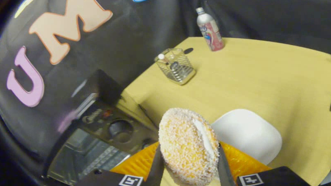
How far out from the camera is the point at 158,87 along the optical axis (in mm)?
474

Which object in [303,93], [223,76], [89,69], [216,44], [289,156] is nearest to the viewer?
[289,156]

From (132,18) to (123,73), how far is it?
305 mm

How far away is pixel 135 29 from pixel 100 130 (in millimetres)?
564

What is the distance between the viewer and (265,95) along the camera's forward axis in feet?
0.740

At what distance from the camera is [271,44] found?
31.8cm

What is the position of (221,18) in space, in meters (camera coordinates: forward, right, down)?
(0.694, 0.333, -0.555)

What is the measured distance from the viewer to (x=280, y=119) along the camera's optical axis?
171mm

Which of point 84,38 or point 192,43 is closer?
point 84,38

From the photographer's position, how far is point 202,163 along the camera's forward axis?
9.2cm

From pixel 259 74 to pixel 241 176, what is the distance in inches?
11.88

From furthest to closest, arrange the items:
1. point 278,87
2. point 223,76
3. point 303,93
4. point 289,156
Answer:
point 223,76 > point 278,87 > point 303,93 > point 289,156

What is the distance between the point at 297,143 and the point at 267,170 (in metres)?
0.163

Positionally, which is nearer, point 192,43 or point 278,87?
point 278,87

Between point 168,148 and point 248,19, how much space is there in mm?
834

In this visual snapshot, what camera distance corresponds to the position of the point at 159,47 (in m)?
0.662

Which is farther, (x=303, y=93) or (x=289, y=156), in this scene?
(x=303, y=93)

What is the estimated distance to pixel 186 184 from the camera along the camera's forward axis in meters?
0.092

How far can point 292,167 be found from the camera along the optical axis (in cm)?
10.1

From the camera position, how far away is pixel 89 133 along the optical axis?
156 mm

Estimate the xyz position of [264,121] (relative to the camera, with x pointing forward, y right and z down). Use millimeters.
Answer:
(182, 168, 59)

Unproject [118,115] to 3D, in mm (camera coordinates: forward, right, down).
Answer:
(170, -63, 33)

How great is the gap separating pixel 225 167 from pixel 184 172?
0.035m
